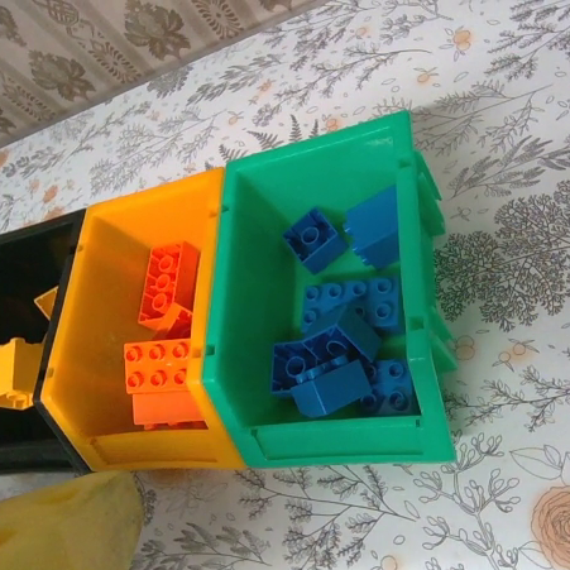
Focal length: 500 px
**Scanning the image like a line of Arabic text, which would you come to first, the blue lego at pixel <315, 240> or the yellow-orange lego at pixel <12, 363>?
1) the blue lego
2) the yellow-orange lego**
1

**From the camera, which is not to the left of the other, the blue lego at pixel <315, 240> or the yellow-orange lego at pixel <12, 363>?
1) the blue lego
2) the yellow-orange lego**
1

